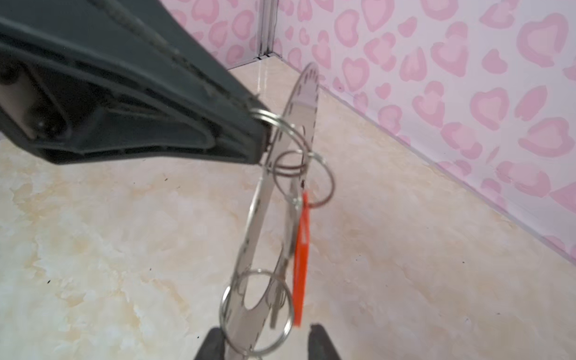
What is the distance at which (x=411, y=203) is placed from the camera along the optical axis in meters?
0.543

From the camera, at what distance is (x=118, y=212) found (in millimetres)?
447

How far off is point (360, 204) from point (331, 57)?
0.370 metres

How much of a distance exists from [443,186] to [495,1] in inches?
11.04

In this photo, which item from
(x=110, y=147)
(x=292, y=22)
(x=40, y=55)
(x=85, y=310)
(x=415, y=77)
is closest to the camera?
(x=40, y=55)

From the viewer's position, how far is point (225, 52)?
0.814m

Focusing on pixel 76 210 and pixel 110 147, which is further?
pixel 76 210

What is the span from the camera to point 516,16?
1.535 ft

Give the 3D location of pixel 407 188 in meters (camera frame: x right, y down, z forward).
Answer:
(0.204, 0.013, 0.564)

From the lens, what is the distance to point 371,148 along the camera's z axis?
0.626 metres

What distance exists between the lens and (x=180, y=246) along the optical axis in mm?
427

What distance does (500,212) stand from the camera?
572 millimetres

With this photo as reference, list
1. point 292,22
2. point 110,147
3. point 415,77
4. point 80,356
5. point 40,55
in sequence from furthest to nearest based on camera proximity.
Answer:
point 292,22, point 415,77, point 80,356, point 110,147, point 40,55

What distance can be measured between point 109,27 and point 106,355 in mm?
371

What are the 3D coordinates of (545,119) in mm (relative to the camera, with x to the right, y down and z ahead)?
(380, -86, 494)

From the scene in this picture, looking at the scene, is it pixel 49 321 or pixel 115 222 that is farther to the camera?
pixel 115 222

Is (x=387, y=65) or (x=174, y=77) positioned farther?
(x=387, y=65)

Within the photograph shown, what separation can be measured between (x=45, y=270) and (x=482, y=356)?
1.764 ft

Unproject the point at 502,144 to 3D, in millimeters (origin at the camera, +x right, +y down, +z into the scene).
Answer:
(353, -57, 549)

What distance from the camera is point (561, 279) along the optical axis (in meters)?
0.487

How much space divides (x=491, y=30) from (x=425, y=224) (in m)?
0.296

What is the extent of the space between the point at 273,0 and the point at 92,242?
670mm

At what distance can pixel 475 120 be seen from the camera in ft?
1.850
